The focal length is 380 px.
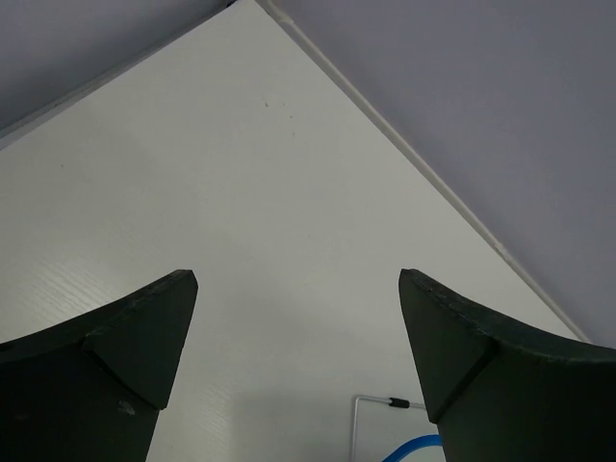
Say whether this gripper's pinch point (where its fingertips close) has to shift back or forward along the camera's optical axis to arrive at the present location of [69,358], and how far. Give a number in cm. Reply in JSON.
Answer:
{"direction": "back", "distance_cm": 7.5}

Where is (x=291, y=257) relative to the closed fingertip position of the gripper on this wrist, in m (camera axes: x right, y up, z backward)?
(-0.017, -0.009, -0.294)

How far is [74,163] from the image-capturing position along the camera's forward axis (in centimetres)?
35.1

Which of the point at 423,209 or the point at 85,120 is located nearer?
the point at 85,120

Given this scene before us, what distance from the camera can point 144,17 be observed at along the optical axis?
0.432m

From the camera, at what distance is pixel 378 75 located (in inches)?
22.83

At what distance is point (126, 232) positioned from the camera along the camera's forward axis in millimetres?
357

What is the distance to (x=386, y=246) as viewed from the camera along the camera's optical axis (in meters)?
0.528

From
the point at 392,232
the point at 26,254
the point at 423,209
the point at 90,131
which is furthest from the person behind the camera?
the point at 423,209

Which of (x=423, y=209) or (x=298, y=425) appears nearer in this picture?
(x=298, y=425)

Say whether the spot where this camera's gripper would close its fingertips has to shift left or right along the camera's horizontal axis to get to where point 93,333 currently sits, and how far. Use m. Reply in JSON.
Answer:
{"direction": "left", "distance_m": 0.043}

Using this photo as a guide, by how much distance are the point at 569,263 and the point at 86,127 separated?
2.419 ft

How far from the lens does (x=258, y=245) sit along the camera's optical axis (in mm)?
426

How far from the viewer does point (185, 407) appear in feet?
1.105

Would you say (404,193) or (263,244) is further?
(404,193)

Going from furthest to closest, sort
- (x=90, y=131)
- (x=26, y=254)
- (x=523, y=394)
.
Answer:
(x=90, y=131) → (x=26, y=254) → (x=523, y=394)

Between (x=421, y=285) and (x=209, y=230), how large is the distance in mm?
311

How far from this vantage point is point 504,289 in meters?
0.642

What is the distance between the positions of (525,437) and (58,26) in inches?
17.71

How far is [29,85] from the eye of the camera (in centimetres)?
35.6

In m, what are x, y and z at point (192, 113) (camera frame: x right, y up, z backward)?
(-0.137, 0.142, -0.432)

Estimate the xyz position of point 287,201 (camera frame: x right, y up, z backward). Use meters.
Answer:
(-0.029, 0.043, -0.465)

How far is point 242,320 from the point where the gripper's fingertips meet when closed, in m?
0.258

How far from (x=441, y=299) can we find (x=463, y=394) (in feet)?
0.087

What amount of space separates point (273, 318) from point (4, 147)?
0.294 meters

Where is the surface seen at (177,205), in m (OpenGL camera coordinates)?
(-0.138, 0.032, -0.391)
